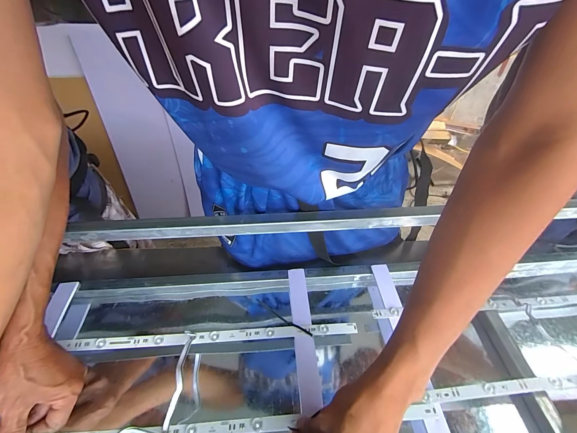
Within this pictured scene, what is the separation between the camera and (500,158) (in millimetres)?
221

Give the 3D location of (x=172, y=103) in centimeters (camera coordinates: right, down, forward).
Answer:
(-9.0, -8.7, 21.8)

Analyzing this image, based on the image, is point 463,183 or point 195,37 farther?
point 463,183

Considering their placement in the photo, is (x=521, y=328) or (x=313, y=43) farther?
(x=521, y=328)

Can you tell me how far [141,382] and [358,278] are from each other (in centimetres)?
42.3

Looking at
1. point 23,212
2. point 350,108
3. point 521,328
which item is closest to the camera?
point 350,108

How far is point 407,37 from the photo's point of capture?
15.0 cm

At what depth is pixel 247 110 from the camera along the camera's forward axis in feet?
0.637

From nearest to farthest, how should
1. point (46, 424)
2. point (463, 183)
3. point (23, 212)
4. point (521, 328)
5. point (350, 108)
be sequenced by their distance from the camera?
point (350, 108) → point (23, 212) → point (463, 183) → point (46, 424) → point (521, 328)

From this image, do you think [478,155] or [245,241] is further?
[245,241]

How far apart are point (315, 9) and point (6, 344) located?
1.368 feet

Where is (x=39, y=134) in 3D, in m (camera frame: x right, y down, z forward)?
(-0.182, -0.059, 0.206)

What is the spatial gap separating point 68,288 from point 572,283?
96.7 centimetres

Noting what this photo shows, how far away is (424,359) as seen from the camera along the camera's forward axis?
243 millimetres

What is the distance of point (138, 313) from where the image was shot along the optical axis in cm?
58.9

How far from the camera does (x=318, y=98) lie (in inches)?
7.71

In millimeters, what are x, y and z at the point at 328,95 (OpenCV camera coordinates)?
(27, -82, 192)

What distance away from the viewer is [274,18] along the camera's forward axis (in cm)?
15.8

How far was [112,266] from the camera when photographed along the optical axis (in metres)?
0.537

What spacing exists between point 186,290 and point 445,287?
15.23 inches

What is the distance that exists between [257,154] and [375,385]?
0.758 feet

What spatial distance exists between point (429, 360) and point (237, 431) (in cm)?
23.1

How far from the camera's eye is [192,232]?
364mm
